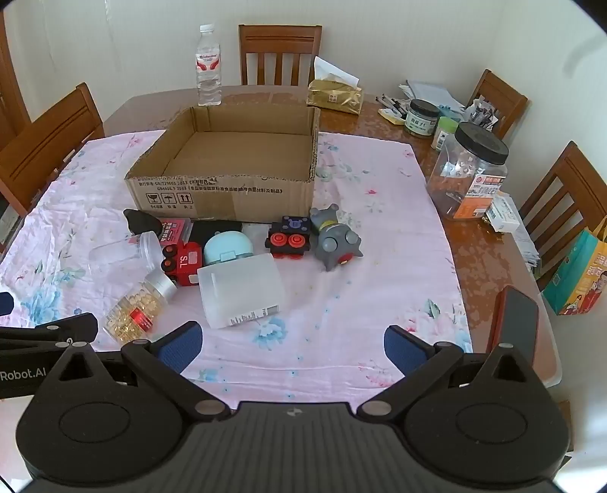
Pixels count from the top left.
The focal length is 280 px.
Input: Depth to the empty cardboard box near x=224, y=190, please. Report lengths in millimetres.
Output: 330 millimetres
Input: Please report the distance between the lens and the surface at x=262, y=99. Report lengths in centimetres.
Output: 65.0 centimetres
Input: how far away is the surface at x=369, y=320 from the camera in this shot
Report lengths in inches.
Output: 12.0 inches
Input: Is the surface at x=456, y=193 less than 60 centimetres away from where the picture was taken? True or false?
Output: true
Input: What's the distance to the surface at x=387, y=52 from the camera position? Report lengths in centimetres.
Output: 108.7 centimetres
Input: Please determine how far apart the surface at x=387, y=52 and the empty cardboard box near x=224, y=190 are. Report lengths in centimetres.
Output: 134.7 centimetres
